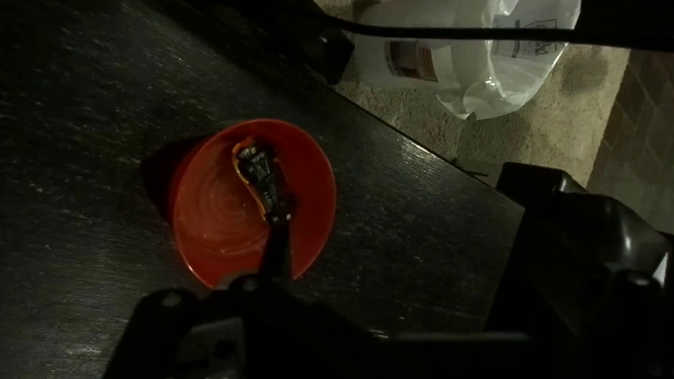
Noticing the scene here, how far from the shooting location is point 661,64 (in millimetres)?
1795

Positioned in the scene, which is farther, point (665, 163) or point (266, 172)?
point (665, 163)

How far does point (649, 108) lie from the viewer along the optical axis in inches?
70.71

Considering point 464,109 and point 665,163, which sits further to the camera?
point 665,163

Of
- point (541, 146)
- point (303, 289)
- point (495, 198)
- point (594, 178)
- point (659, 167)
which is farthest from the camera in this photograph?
point (659, 167)

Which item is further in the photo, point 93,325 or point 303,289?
point 303,289

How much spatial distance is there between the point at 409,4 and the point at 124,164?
0.60m

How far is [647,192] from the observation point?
6.392ft

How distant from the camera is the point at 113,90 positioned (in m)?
0.27

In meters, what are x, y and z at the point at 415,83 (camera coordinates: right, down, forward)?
(0.134, -0.181, 0.752)

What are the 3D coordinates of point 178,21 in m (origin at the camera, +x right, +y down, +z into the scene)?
(-0.103, -0.109, 0.283)

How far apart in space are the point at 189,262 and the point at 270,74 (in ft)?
0.49

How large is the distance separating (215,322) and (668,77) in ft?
7.51

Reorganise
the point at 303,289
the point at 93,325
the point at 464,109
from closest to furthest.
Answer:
the point at 93,325 → the point at 303,289 → the point at 464,109

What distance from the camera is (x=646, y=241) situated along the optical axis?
2.816 ft

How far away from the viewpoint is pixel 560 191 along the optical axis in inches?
35.52

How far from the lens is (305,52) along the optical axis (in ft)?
2.23

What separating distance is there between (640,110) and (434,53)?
1.49 m

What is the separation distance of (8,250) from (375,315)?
0.32m

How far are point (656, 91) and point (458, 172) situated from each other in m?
1.80

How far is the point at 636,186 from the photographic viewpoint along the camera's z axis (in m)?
1.85

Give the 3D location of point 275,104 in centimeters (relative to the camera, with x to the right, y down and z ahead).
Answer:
(-4.7, -6.5, 33.6)

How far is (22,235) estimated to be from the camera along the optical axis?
0.25 meters
